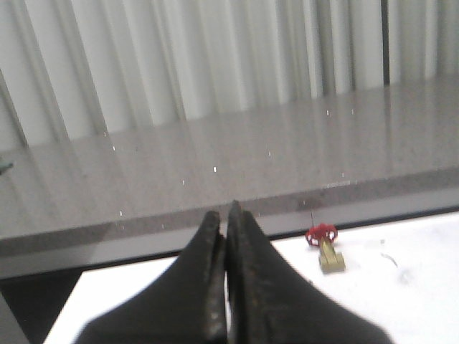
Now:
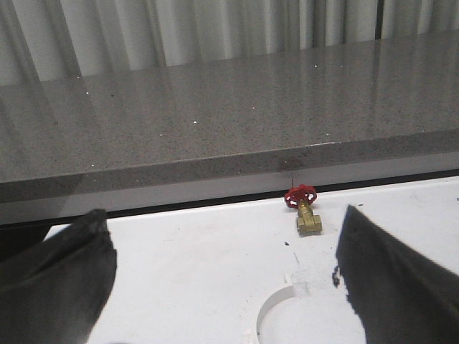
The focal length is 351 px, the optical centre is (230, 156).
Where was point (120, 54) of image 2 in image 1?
[144, 112]
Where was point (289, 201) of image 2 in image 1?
[310, 240]
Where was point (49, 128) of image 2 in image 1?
[79, 181]
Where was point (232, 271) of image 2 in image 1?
hidden
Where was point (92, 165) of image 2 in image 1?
[120, 213]
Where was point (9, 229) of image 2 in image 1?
[41, 279]
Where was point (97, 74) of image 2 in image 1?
[122, 130]
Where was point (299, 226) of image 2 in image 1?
[322, 265]
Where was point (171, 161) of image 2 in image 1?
[194, 206]
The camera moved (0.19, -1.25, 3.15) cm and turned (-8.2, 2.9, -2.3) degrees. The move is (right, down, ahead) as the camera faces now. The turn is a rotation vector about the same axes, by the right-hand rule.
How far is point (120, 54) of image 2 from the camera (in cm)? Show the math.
Same point in image 1: (144, 112)
Lens distortion: small
Corrected for the turn = (144, 112) rotated by (8.2, -2.9, 2.3) degrees = (125, 55)
Parallax in x = 125 - 120 = 5 px, too small to triangulate
Depth by eye: about 114.4 cm
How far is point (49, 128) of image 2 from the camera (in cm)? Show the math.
Same point in image 1: (79, 181)
Lens distortion: small
Corrected for the turn = (79, 181) rotated by (8.2, -2.9, 2.3) degrees = (57, 124)
Parallax in x = 57 - 49 = 8 px, too small to triangulate
Depth by eye: about 76.3 cm
